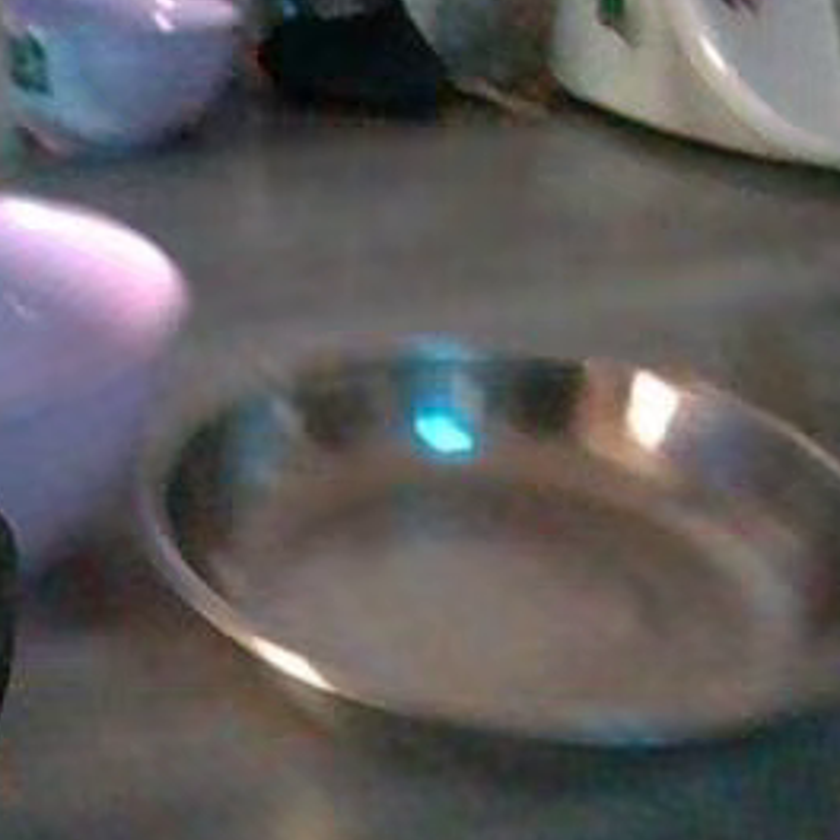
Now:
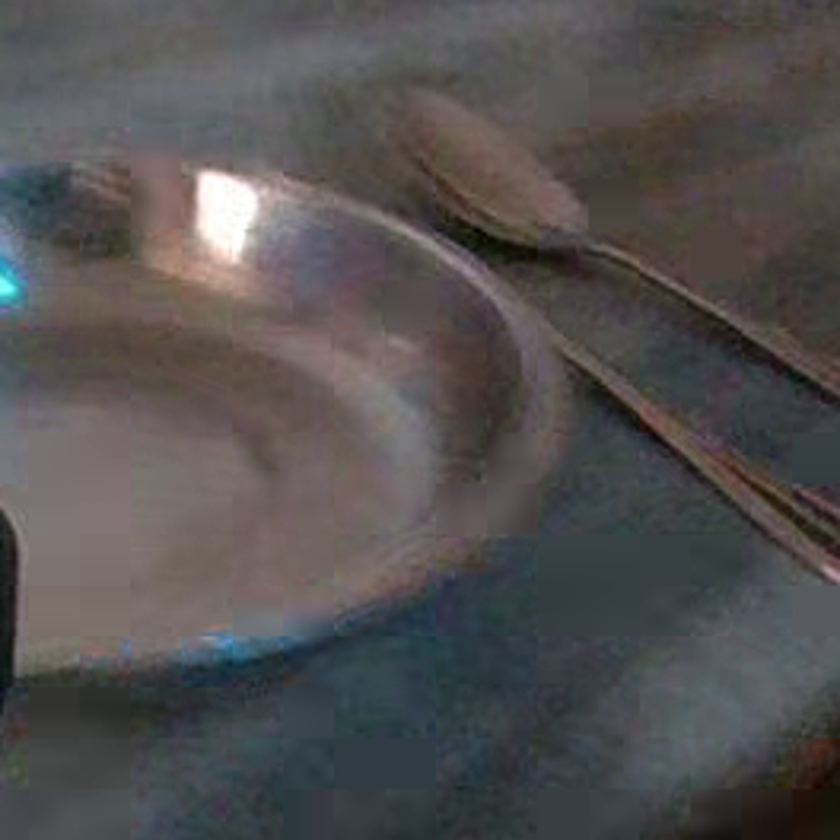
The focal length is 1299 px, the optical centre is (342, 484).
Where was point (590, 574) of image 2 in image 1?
out of view
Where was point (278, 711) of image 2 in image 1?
[630, 801]
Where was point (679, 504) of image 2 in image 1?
out of view
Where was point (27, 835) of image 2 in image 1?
out of view
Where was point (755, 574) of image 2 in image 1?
out of view
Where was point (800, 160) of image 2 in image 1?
out of view
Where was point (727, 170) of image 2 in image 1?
out of view
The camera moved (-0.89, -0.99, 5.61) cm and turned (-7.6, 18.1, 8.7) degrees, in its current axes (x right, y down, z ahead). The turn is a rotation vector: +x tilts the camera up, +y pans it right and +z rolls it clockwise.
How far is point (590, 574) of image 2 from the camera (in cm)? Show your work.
Match in image 1: out of view, so can't triangulate
Depth ≈ 21.7 cm
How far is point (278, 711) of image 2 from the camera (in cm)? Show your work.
Match in image 1: (630, 801)
Lens distortion: small
Corrected for the turn = (630, 801) rotated by (7.6, -18.1, -8.7) degrees = (244, 603)
Shift in y = 603 - 711 = -108 px
Pixels from centre = 603 - 484 = 119 px
Depth = (focal length × move down - pixels from centre × move ahead) / shift = (1299 × (-0.99) - 119 × 5.61) / (-108) = (-1286.01 - 667.59) / (-108) = -1953.6 / (-108) = 18.1 cm
